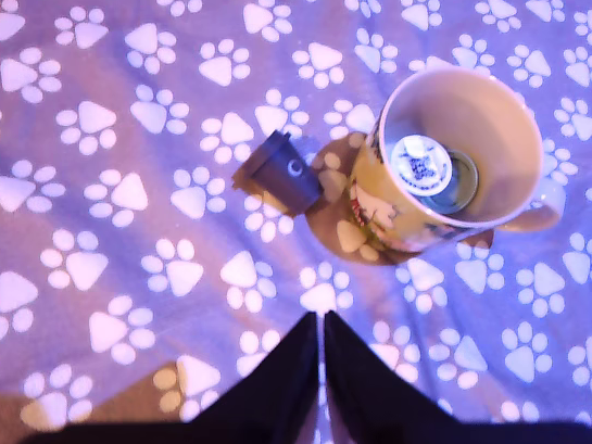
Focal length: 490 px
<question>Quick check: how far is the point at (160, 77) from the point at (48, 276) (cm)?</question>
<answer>13.0 centimetres</answer>
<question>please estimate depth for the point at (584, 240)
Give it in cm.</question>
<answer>31.2 centimetres</answer>
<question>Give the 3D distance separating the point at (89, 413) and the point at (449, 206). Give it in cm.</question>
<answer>21.8 centimetres</answer>
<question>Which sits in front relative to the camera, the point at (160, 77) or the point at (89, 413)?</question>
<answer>the point at (89, 413)</answer>
